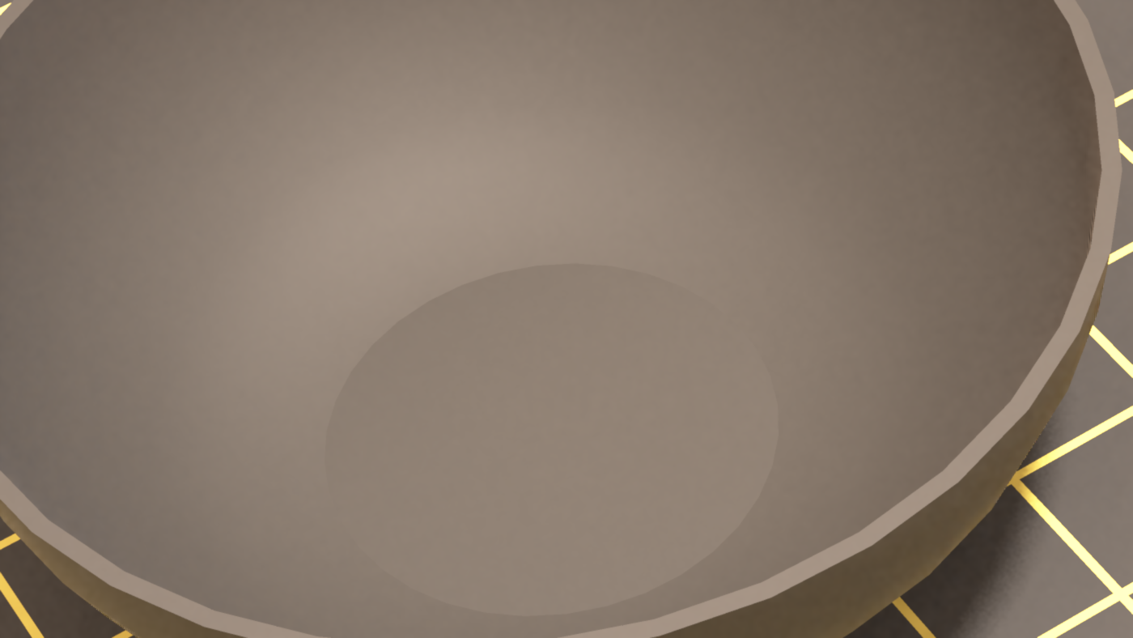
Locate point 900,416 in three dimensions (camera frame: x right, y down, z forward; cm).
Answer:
(5.4, 1.6, 62.7)

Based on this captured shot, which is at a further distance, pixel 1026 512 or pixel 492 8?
pixel 492 8

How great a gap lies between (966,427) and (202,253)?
0.446 ft

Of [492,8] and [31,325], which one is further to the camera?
[492,8]

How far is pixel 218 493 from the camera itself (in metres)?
0.635

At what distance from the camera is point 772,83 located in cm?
66.4

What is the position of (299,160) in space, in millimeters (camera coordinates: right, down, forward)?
(-46, -27, 670)

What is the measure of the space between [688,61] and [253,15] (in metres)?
0.075

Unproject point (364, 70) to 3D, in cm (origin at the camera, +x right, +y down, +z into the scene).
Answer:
(-3.5, -4.3, 67.4)

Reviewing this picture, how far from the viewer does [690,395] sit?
0.645 metres

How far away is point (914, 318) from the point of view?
637 mm

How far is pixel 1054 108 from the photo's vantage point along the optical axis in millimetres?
614

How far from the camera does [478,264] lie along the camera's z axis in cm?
66.8

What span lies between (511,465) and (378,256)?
2.04 inches

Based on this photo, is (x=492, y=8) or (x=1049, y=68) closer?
(x=1049, y=68)

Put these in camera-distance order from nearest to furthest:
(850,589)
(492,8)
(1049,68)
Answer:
1. (850,589)
2. (1049,68)
3. (492,8)

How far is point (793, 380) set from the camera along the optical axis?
0.643m

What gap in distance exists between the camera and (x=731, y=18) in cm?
66.7

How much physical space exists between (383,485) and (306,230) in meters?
0.053

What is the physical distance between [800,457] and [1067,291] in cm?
6.0

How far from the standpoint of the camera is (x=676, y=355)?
2.135 ft

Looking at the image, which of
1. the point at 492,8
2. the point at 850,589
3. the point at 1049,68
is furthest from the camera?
the point at 492,8

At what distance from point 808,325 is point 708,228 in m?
0.028
